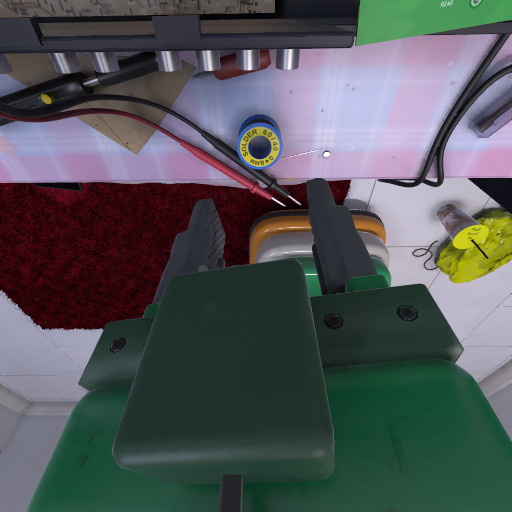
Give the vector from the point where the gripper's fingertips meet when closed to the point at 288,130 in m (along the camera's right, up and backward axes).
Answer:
(0.023, 0.077, -0.064)

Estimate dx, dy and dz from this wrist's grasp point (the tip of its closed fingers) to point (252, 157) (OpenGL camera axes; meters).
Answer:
(-0.007, 0.052, -0.057)

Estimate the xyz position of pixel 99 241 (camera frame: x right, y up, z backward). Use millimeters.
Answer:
(-611, 57, -1031)

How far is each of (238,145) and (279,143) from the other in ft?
0.105

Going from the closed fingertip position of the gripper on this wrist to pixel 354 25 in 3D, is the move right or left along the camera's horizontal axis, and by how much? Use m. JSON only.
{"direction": "right", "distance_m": 0.036}

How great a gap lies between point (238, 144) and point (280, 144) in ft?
0.108

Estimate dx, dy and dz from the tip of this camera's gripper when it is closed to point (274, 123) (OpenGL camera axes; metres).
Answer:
(0.011, 0.080, -0.058)

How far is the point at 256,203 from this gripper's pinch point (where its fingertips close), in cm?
75.7

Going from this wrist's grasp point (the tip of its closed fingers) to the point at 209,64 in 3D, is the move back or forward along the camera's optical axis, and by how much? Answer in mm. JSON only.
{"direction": "back", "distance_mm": 61}

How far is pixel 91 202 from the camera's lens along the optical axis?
0.907 metres

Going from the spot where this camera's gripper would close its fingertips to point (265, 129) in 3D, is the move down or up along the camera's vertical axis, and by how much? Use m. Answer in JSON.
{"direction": "up", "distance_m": 0.068}

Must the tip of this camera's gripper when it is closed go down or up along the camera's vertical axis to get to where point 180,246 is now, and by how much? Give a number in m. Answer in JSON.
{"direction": "down", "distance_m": 0.023}

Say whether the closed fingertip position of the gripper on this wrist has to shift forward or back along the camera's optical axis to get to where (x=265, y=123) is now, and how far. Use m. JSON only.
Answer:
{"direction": "forward", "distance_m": 0.040}

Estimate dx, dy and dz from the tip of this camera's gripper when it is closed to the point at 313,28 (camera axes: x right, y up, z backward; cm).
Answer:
(1.5, 5.0, 6.7)

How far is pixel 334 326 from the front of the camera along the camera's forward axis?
66mm

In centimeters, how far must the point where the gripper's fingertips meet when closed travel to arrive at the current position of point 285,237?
64.1

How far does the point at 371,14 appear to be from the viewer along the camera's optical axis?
10.4cm

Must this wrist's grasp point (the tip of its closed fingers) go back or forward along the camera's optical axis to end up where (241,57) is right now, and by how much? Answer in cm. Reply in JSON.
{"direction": "back", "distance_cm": 6.3}

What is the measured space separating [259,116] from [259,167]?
39 mm

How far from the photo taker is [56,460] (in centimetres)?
5.7
